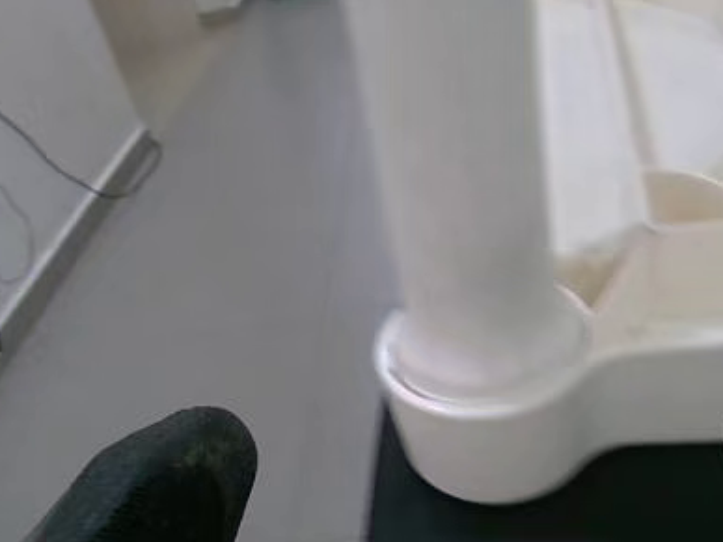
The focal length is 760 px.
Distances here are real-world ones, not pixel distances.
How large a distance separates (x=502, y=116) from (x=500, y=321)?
0.052 meters

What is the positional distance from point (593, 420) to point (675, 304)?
0.177ft

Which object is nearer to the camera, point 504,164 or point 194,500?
point 194,500

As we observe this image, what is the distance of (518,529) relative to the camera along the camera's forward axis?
209mm

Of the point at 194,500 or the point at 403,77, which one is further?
the point at 403,77

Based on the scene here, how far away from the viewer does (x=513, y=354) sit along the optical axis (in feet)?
0.625

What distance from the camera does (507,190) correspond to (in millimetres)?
169

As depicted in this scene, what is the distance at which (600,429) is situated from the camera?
0.208 m

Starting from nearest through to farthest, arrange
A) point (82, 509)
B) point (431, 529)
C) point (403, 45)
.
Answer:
point (82, 509)
point (403, 45)
point (431, 529)

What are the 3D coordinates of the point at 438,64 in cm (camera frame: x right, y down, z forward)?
(1.6, -4.0, 15.5)

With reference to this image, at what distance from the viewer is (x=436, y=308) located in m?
0.189

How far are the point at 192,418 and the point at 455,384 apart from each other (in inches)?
4.42

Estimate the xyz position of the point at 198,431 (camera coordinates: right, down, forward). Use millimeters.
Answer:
(-19, 19, 91)

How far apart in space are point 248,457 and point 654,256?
165 mm

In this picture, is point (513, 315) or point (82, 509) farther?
point (513, 315)

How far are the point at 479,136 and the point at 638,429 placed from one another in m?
0.101

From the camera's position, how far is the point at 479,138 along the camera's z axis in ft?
0.532

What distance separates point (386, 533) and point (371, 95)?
0.126m

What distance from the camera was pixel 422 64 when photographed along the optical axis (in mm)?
155

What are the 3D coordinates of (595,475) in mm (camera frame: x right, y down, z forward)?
(69, 61, 217)

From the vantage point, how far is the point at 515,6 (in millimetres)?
151

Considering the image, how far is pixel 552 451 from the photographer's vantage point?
201mm

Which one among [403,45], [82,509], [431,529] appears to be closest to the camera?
[82,509]
